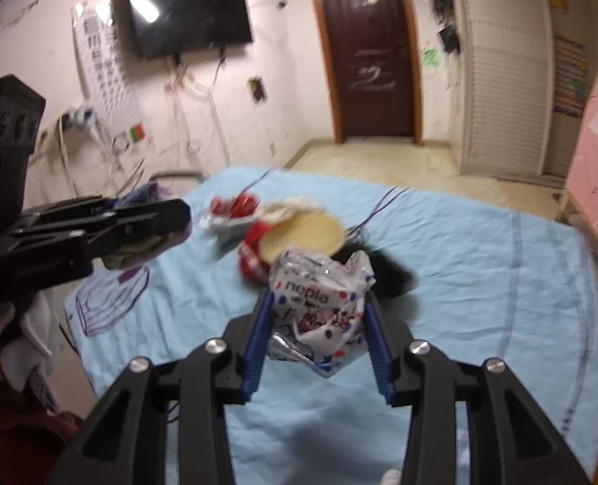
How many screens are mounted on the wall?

One

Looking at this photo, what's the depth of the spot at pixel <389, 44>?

1810 mm.

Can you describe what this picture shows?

A black and blue gripper holds a shiny printed package over a light blue cloth with a pile of blurry items on it, in a room with pale walls and a dark red door.

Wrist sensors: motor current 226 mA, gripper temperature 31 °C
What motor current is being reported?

The motor current is 226 mA.

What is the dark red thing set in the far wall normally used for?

Entering or leaving the room

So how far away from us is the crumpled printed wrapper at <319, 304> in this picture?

105 mm.

